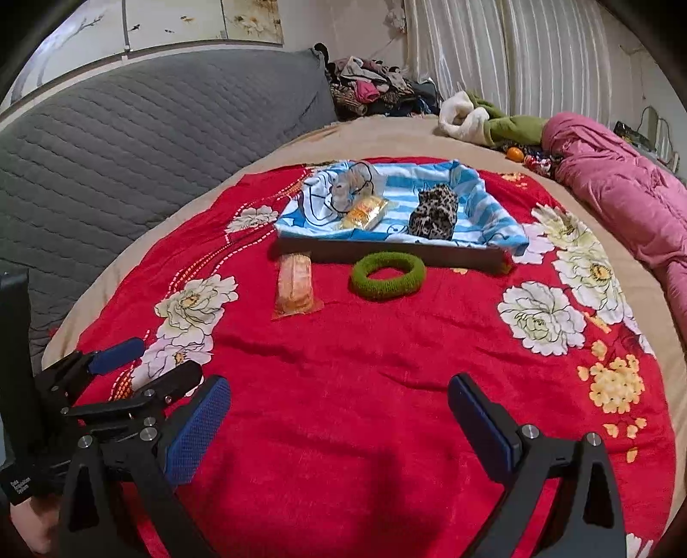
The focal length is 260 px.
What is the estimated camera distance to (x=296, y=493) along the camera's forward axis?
144mm

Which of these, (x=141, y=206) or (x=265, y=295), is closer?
(x=265, y=295)

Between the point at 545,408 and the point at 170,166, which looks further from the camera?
the point at 170,166

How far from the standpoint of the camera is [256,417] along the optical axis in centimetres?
19.0

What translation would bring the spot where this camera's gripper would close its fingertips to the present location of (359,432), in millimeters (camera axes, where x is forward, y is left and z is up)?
(44, -12, -59)

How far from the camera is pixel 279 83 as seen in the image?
96.1 centimetres

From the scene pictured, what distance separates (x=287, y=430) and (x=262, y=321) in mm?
128

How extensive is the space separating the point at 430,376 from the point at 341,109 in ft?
6.206

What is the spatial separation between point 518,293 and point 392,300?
0.153 metres

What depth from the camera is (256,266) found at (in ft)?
1.158

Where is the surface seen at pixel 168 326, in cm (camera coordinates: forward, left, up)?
(28.0, 21.8, -3.2)

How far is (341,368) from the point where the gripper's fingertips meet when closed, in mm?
90

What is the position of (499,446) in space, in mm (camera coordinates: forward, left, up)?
(63, -51, -47)

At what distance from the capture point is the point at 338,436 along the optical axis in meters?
0.172

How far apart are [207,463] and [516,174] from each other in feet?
2.538

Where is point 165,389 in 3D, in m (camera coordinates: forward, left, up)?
(0.123, 0.103, -0.052)

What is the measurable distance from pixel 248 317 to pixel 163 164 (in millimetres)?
670

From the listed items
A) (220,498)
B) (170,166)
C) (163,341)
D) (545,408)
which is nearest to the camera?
(220,498)

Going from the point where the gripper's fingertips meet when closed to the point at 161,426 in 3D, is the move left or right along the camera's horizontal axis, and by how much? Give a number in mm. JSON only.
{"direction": "left", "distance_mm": 63}

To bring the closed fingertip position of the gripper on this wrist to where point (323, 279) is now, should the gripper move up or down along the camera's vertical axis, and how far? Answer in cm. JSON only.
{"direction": "up", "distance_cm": 6.2}

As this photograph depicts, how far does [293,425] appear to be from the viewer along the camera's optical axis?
182 mm

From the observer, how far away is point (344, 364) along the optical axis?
0.219m

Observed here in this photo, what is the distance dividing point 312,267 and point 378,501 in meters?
0.278

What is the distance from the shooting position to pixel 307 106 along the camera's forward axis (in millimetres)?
1181

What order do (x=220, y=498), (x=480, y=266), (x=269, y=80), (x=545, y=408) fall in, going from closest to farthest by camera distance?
(x=220, y=498), (x=545, y=408), (x=480, y=266), (x=269, y=80)

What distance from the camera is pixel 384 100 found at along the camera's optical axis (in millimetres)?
1434

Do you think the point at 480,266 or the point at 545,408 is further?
the point at 480,266
